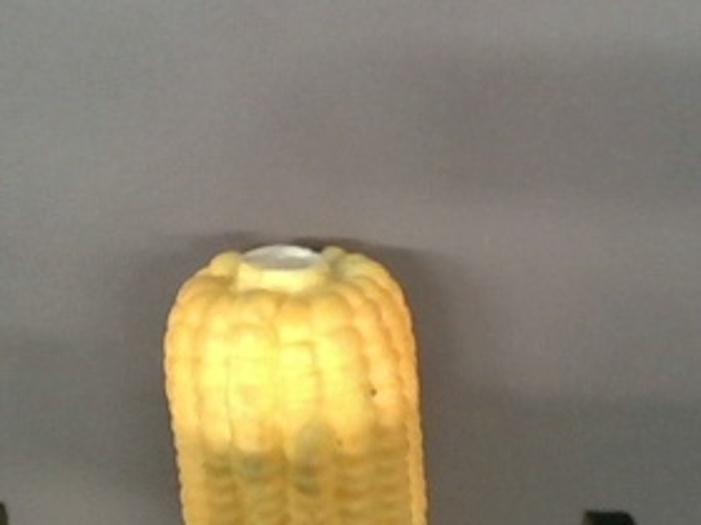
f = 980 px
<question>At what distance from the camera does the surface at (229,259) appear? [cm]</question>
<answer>19.8 cm</answer>
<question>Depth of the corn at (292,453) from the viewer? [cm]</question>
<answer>17.9 cm</answer>
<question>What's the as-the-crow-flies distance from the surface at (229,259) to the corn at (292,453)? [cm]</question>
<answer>4.2 cm</answer>
